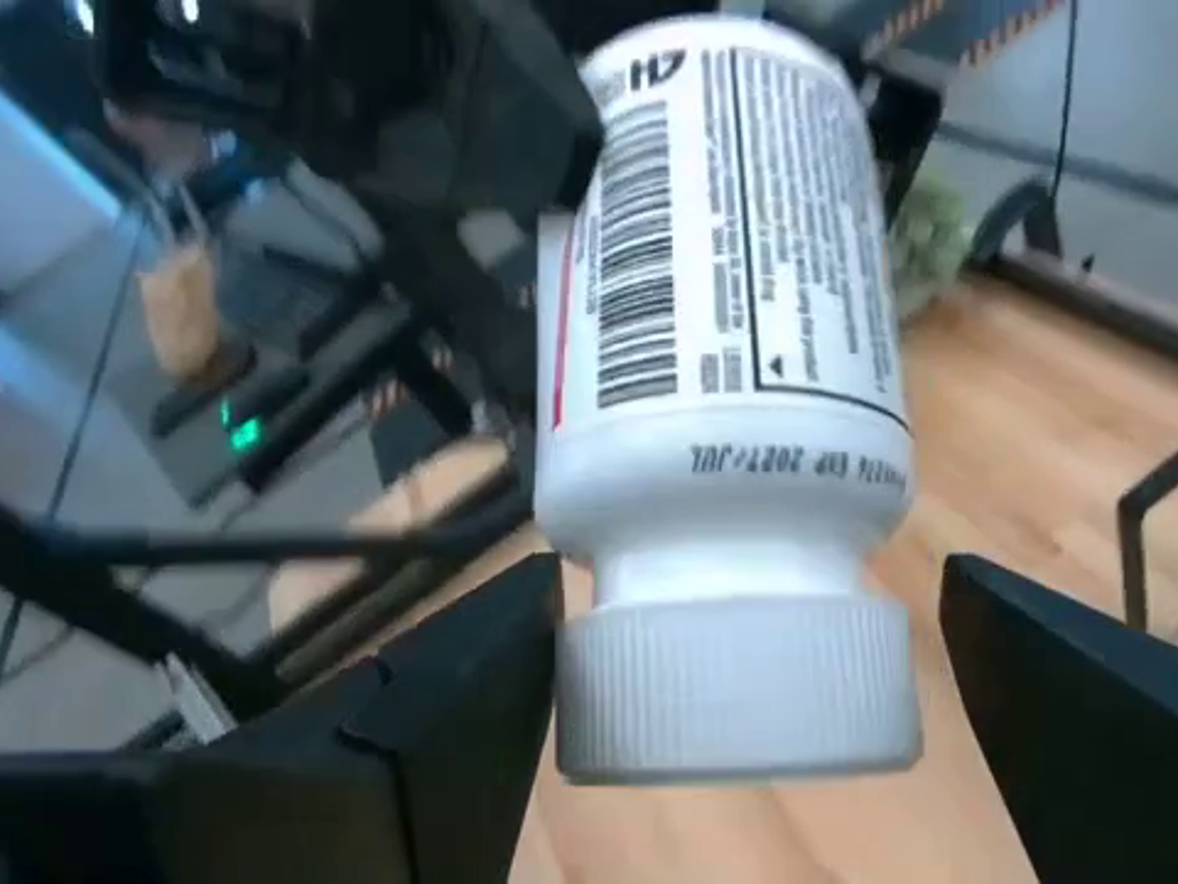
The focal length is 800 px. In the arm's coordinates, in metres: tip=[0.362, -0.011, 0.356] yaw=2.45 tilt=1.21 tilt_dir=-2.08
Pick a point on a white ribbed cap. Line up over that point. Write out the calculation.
White ribbed cap: at (722, 688)
Going straight down, the gripper lands at: (762, 581)
Error right in the picture ≈ 0.000 m
Error up in the picture ≈ -0.023 m
Picture right, in the arm's axes = (cos(yaw), sin(yaw)) = (cos(2.45), sin(2.45)) = (-0.770, 0.638)
Picture up, in the arm's axes = (-sin(yaw), cos(yaw)) = (-0.638, -0.770)
Move = error right * picture right + error up * picture up = 0.000 * (-0.770, 0.638) + (-0.023) * (-0.638, -0.770) = (0.015, 0.018) m
Target = tip + move = (0.362, -0.011) + (0.015, 0.018) = (0.377, 0.007) m
Length of the move = sqrt(0.015^2 + 0.018^2) = 0.023 m
Lined up to begin with (within 0.02 m)? 0.023 >= 0.02, so no
